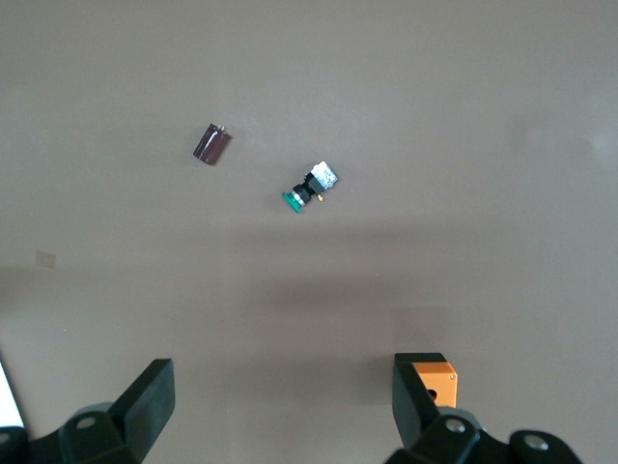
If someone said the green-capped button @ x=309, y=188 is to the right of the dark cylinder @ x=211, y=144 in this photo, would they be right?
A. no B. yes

B

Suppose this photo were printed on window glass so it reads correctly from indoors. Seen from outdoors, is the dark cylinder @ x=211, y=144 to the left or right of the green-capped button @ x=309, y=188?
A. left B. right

B

